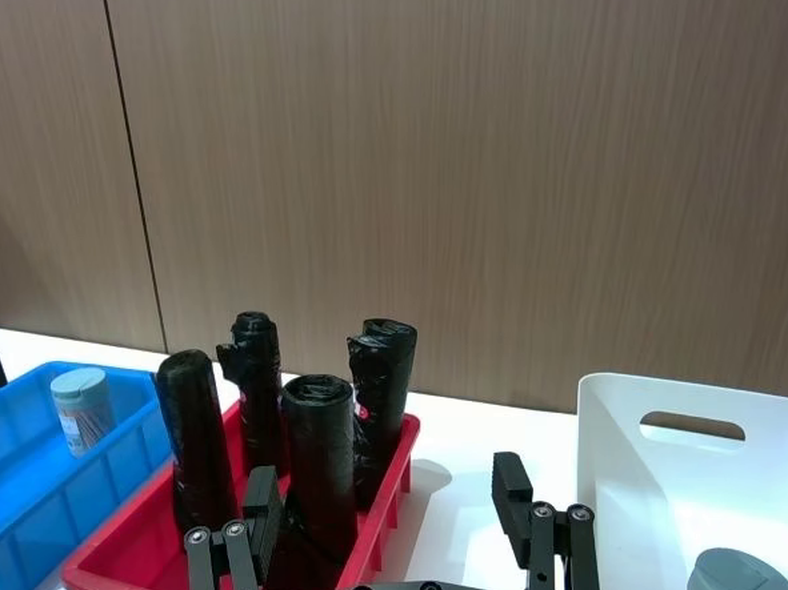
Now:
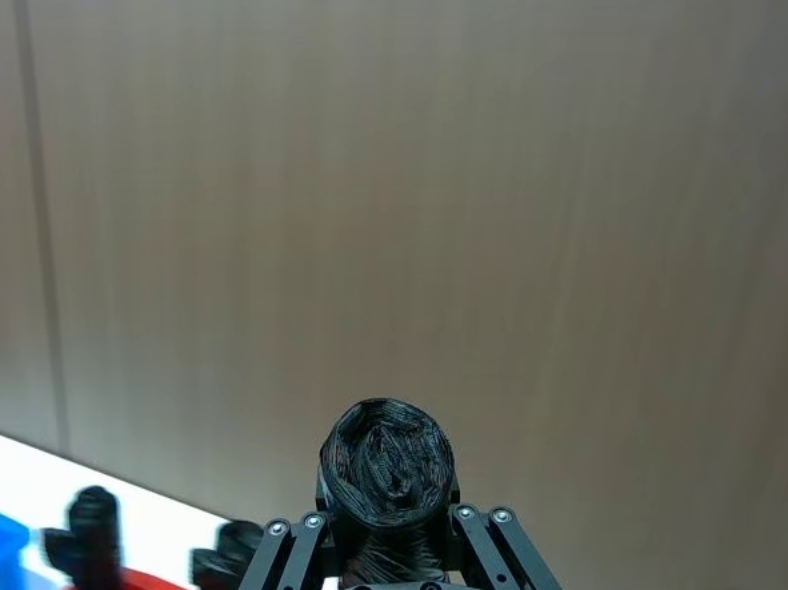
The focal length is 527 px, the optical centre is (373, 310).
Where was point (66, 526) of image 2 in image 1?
[232, 342]
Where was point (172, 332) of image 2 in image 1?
[262, 214]
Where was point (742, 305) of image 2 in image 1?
[769, 93]
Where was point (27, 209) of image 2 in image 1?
[111, 124]
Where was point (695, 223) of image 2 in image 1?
[726, 26]
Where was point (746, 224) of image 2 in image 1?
[771, 18]
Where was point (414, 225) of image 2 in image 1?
[480, 73]
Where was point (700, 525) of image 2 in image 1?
[742, 295]
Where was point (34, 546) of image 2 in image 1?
hidden
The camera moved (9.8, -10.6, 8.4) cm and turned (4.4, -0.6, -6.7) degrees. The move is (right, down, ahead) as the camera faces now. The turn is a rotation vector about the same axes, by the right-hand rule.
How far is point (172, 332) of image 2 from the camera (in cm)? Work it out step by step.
Match in image 1: (262, 214)
Lens distortion: small
Corrected for the turn = (262, 214) rotated by (-4.4, 0.6, 6.7) degrees = (278, 244)
Parallax in x = 278 - 172 = 106 px
Pixels from centre = 278 - 373 = -95 px
Depth = (focal length · move right - pixels from centre · move ahead) / parallax = (527 · 9.8 - (-95) · 8.4) / 106 = (5164.6 - (-798)) / 106 = 5962.6 / 106 = 56.3 cm
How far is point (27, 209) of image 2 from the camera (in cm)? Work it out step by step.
Match in image 1: (111, 124)
Lens distortion: small
Corrected for the turn = (111, 124) rotated by (-4.4, 0.6, 6.7) degrees = (145, 141)
Parallax in x = 145 - 27 = 118 px
Pixels from centre = 145 - 373 = -228 px
Depth = (focal length · move right - pixels from centre · move ahead) / parallax = (527 · 9.8 - (-228) · 8.4) / 118 = (5164.6 - (-1915.2)) / 118 = 7079.8 / 118 = 60.0 cm
